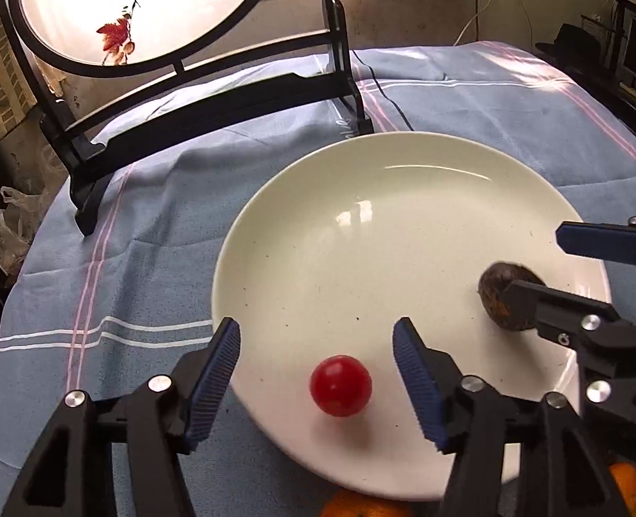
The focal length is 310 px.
Give the pixel coordinates of the glossy red tomato. It may not be in the frame, in which case answer null.
=> x=341, y=386
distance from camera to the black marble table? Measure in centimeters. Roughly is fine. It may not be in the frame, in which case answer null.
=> null
depth of the plate near x=370, y=199
Measure in centimeters. Roughly is fine. It may not be in the frame, in which case answer null.
=> Its depth is about 23 centimetres.
